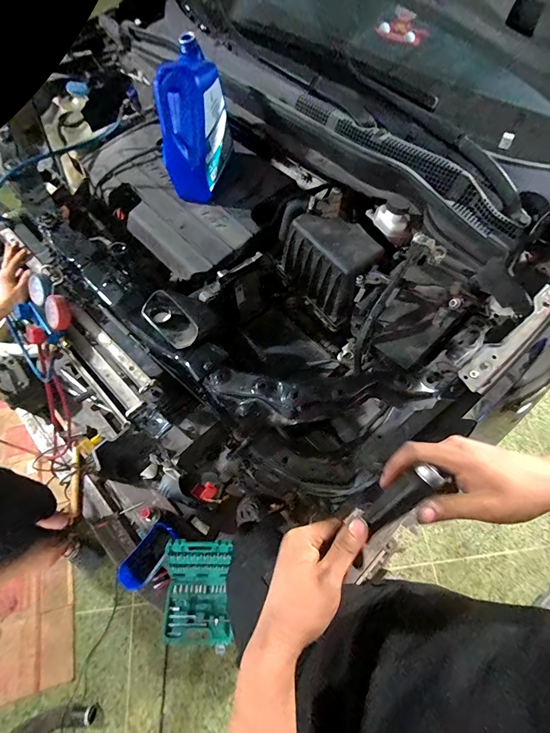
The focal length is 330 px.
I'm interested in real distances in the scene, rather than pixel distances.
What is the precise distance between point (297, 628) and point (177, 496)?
113.4 centimetres

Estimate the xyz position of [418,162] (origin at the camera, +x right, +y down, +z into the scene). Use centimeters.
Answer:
(30.6, -43.7, 71.4)

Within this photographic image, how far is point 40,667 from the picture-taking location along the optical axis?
56.60 inches

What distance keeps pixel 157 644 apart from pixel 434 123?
2.10 meters

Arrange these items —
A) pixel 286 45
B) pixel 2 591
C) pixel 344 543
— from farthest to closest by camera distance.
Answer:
pixel 2 591
pixel 286 45
pixel 344 543

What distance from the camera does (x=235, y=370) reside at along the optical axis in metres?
0.63

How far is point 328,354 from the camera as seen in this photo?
34.22 inches

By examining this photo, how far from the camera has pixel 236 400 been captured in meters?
0.61

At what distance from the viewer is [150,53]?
39.12 inches

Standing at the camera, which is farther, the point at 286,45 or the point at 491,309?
the point at 286,45

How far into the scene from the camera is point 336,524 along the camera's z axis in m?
0.35

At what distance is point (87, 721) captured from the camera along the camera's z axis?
1.33 meters

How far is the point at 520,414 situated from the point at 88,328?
2.10 m

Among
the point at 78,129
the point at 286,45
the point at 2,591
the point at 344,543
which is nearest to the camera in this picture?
the point at 344,543

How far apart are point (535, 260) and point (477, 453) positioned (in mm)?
624

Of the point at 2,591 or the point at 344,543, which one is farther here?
the point at 2,591

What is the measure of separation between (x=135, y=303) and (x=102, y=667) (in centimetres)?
168.3

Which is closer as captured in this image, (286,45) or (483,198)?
(483,198)

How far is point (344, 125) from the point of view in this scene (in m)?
0.74

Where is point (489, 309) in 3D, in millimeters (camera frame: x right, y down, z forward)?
(439, -118, 685)

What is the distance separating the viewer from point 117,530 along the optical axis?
128.6 cm

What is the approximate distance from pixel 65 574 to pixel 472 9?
228.7 centimetres

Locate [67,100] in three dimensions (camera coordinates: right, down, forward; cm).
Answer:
(-66.5, -85.4, 107.0)
